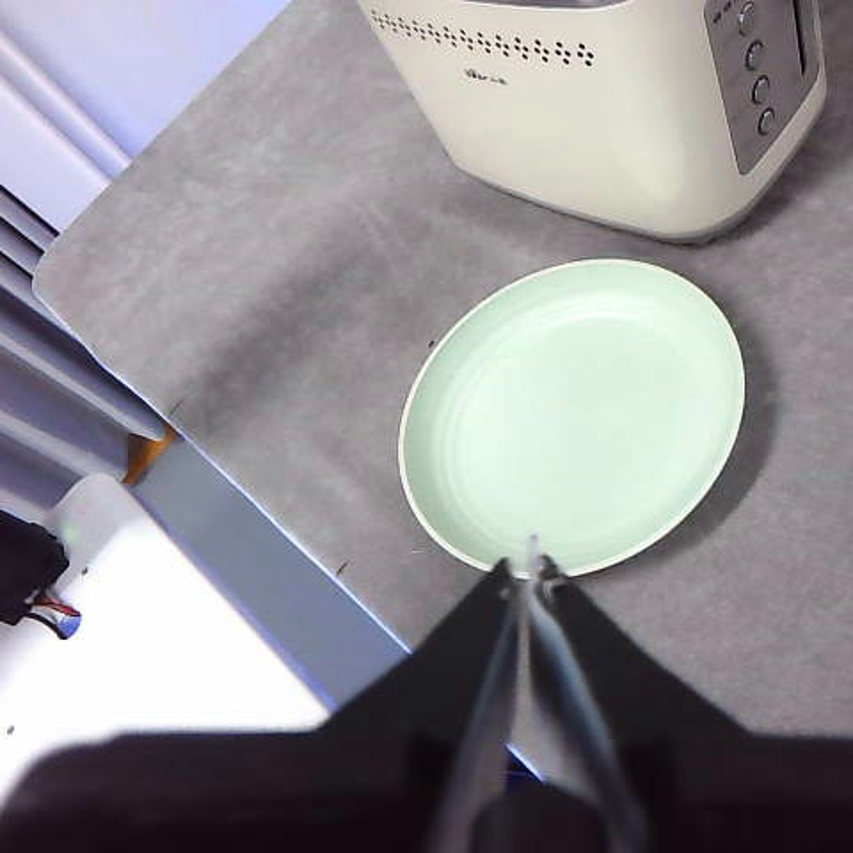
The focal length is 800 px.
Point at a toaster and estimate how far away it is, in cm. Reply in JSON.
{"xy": [619, 107], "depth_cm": 39.8}
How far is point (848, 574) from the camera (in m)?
0.358
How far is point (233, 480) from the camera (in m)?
0.538
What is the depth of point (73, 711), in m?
0.494
